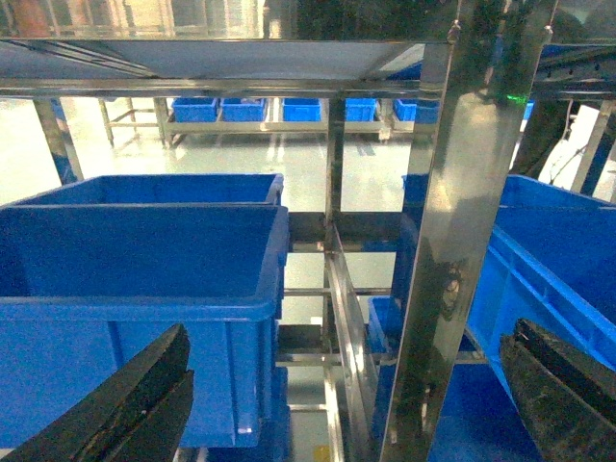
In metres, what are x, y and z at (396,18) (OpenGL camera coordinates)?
(0.029, 0.081, -0.141)

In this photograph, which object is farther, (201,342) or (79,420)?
(201,342)

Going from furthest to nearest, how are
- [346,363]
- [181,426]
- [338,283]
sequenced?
1. [338,283]
2. [346,363]
3. [181,426]

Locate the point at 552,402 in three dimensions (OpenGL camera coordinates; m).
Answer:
(0.051, -0.035, -0.084)

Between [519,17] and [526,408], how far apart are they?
5.40 inches

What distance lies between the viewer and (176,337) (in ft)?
0.308

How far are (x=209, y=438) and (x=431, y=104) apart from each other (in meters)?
0.367

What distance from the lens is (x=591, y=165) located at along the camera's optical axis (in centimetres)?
95.5

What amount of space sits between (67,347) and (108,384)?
316 millimetres

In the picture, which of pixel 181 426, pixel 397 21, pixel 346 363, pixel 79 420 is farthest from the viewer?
pixel 346 363

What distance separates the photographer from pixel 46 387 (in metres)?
0.359

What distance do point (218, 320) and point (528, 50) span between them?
26.5 centimetres

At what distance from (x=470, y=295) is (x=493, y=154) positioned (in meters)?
0.083

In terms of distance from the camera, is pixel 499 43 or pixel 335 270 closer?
pixel 499 43

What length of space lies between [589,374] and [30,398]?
447mm

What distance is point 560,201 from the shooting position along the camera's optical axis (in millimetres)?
867

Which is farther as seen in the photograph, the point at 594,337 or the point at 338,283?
the point at 338,283

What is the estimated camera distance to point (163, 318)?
0.307m

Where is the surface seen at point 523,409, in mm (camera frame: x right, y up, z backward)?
(51, -42, -96)

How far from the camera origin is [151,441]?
8.0 cm

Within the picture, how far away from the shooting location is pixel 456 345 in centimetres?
24.4

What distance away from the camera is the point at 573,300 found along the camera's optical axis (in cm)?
32.9

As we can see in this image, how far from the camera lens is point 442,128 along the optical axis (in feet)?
0.550
